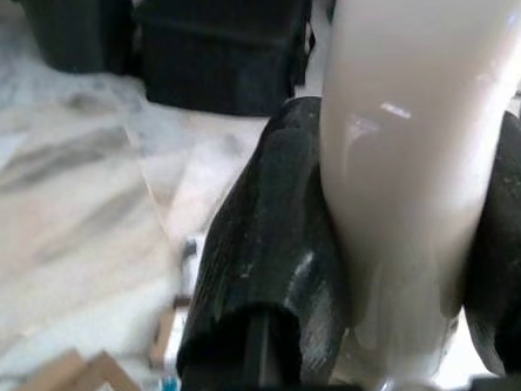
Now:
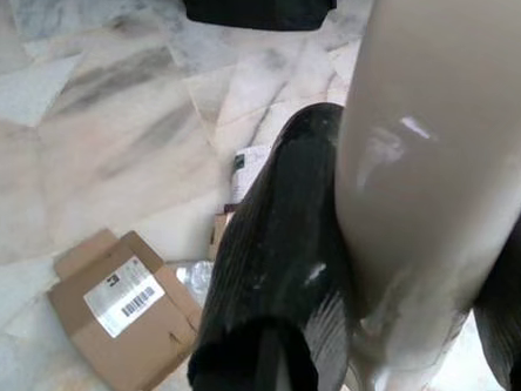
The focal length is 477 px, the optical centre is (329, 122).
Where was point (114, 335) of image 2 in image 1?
out of view
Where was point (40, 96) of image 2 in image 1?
out of view
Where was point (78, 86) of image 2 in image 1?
[23, 163]
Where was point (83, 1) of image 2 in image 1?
[40, 78]
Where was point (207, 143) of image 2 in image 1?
[158, 227]
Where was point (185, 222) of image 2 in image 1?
[128, 312]
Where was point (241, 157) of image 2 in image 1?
[192, 243]
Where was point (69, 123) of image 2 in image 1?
[9, 202]
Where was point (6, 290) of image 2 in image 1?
out of view
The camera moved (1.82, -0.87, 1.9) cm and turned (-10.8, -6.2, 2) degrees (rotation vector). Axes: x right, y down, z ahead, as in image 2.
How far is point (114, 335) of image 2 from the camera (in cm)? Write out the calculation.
Match in image 1: out of view, so can't triangulate
Depth: about 66.6 cm
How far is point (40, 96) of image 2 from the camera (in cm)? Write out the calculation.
Match in image 1: out of view, so can't triangulate
Depth: about 96.5 cm
